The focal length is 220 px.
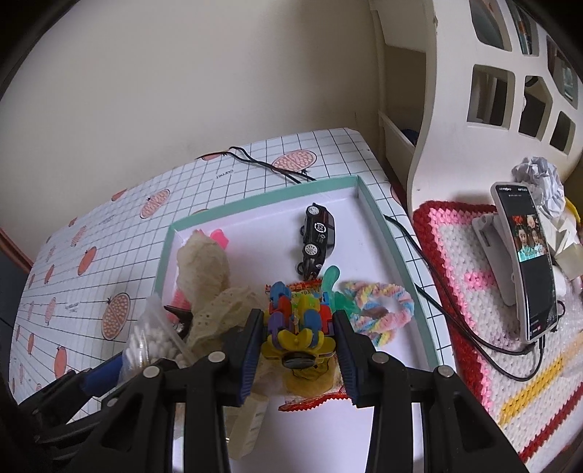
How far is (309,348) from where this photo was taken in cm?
9.6

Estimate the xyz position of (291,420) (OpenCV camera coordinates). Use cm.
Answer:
(-0.3, 12.5, 13.7)

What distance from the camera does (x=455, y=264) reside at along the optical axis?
0.629ft

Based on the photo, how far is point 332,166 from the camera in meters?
0.30

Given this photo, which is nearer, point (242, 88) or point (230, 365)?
point (230, 365)

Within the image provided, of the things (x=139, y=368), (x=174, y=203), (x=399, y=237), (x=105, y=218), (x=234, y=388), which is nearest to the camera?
(x=234, y=388)

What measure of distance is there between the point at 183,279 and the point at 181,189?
0.27 meters

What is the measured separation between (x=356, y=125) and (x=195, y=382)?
51.8 centimetres

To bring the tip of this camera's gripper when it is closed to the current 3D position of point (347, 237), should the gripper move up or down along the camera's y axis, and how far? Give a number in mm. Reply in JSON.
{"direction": "up", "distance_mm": 56}

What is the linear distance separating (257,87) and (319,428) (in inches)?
20.48

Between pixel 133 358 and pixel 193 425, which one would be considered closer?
pixel 193 425

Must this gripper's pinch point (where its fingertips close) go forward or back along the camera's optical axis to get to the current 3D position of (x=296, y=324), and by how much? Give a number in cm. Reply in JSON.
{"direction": "back", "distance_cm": 2.6}

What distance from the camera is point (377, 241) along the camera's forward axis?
20.5 centimetres

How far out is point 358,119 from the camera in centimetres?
40.8

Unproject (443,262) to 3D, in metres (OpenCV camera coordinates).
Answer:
(0.153, 0.006, 0.195)

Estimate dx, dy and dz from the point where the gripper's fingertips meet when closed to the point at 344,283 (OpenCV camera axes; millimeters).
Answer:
(42, -13, 63)

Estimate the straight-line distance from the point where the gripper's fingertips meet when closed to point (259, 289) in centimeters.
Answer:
8.2

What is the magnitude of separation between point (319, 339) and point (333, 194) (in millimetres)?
181

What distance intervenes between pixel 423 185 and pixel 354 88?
299mm

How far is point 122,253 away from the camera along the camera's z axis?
0.29 metres

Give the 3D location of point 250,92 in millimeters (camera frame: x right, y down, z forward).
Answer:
(-90, -329, 354)

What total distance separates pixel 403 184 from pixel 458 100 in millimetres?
268

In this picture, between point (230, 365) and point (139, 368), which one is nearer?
point (230, 365)

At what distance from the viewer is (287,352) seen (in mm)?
97

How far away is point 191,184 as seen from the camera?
13.58 inches

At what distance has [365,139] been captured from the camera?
446 mm

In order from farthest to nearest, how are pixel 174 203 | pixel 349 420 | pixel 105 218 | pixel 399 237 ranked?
pixel 105 218, pixel 174 203, pixel 399 237, pixel 349 420
